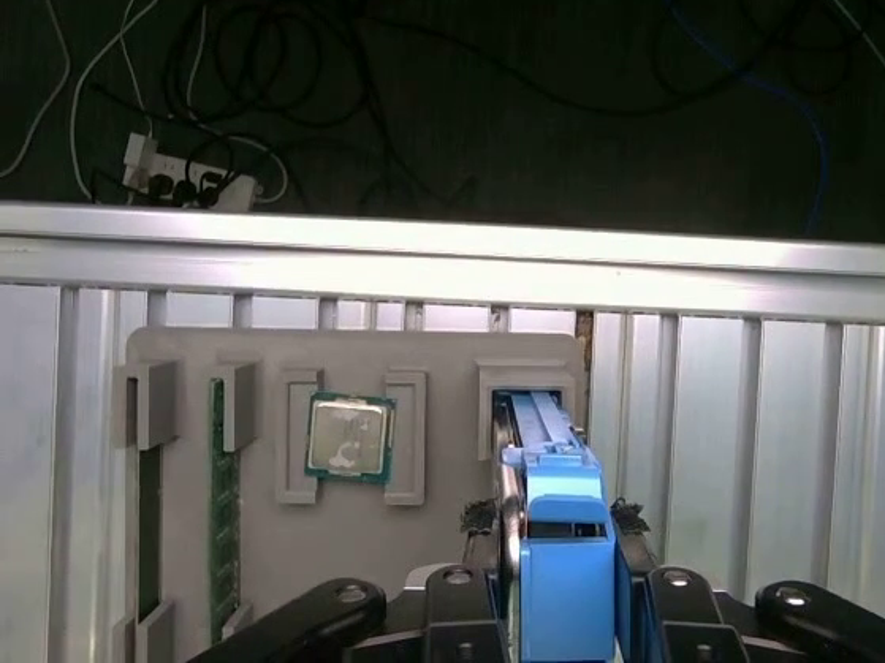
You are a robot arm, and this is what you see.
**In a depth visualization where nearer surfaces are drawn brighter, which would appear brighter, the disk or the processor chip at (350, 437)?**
the disk

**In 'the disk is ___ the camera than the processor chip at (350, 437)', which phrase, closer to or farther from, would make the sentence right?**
closer to

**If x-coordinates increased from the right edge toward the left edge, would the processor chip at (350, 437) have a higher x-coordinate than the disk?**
yes

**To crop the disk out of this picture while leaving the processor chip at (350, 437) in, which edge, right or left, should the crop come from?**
right

